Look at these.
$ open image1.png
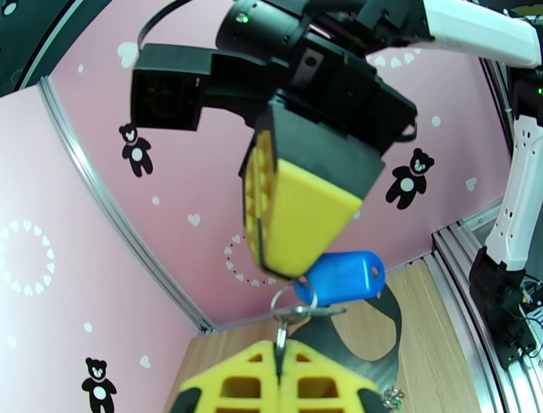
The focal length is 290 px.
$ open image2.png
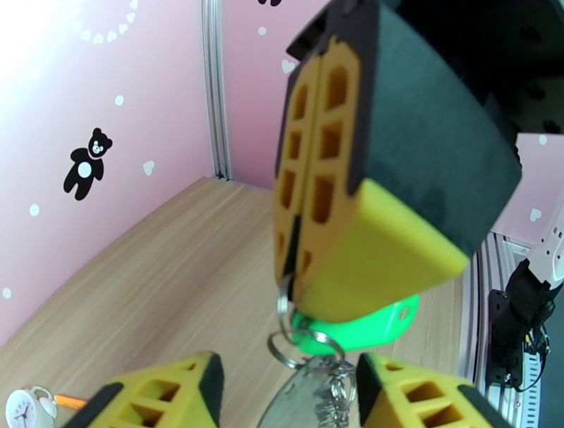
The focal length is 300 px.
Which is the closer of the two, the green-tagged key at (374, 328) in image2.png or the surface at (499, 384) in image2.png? the green-tagged key at (374, 328) in image2.png
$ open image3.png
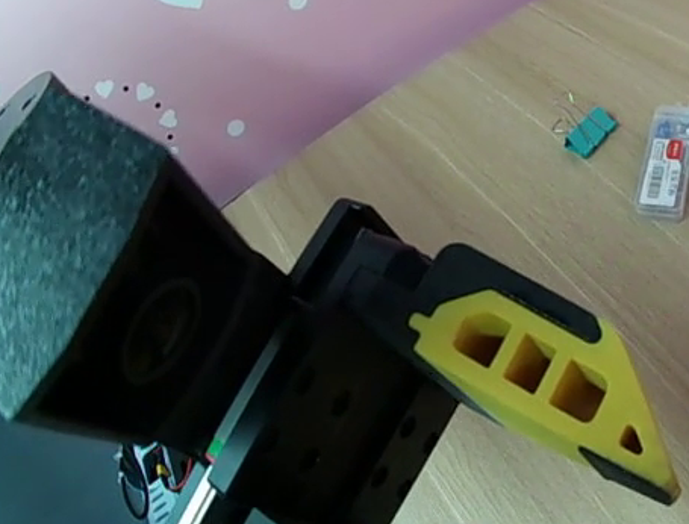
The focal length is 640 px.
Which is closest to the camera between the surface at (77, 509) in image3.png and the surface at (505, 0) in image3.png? the surface at (77, 509) in image3.png
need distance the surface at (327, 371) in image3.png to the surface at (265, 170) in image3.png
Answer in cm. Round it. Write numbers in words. seventy-three centimetres
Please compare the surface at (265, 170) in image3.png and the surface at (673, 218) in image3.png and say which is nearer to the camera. the surface at (673, 218) in image3.png
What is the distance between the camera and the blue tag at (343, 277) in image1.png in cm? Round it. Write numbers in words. twelve centimetres
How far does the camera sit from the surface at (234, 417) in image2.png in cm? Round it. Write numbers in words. twenty-nine centimetres
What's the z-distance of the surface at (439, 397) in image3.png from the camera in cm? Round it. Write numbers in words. seventeen centimetres
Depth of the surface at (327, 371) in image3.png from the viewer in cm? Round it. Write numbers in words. fifteen centimetres
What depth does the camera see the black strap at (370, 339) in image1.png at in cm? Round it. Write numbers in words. forty-eight centimetres
